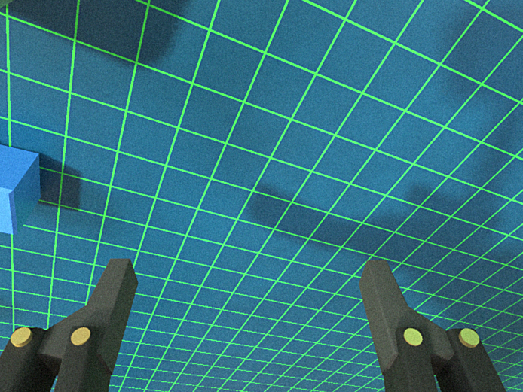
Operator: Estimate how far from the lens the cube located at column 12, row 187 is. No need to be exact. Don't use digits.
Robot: sixteen centimetres
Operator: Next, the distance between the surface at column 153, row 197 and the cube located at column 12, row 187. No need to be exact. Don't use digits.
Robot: seven centimetres
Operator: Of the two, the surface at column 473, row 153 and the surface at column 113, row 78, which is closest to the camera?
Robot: the surface at column 113, row 78
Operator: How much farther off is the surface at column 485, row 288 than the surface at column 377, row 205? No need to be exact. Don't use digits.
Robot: six centimetres
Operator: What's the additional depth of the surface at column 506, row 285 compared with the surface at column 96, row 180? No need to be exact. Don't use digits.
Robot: eight centimetres
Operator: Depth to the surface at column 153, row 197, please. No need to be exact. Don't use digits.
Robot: twenty centimetres
